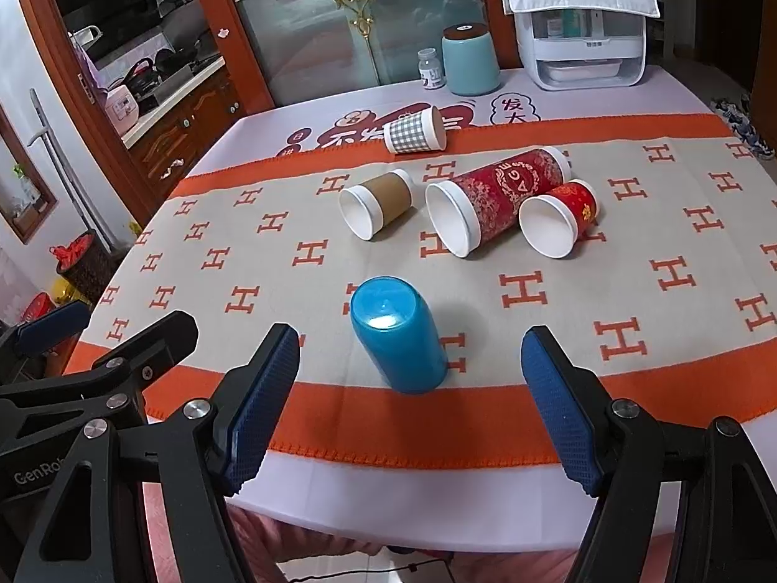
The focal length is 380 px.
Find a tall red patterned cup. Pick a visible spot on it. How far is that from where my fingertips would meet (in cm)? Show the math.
Where the fingertips would meet: at (412, 342), depth ≈ 12.9 cm
Tall red patterned cup: at (474, 206), depth ≈ 38.8 cm
Ahead = object depth − fingertip depth = 38.8 − 12.9 = 25.9 cm
Right of the fingertips ≈ 6.5 cm
Down from the fingertips ≈ -6.7 cm
Straight-line distance = √(ahead² + right² + down²) = √(25.9² + 6.5² + (-6.7)²) = 27.5 cm
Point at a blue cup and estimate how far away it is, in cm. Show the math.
Pixel: (391, 316)
Edge pixels: (369, 354), (431, 314)
Size in pixels = √((431 − 369)² + (354 − 314)²) = 74 px
Physical size ≈ 5.8 cm
Depth = focal length × physical size / size in pixels = 380 × 5.8 / 74 = 29.8 cm
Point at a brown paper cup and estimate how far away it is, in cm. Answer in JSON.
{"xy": [370, 204], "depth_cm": 45.1}
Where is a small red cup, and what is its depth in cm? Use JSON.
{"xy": [557, 218], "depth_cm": 38.6}
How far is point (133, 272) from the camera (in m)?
0.580
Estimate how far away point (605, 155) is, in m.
0.513
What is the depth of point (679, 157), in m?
0.473
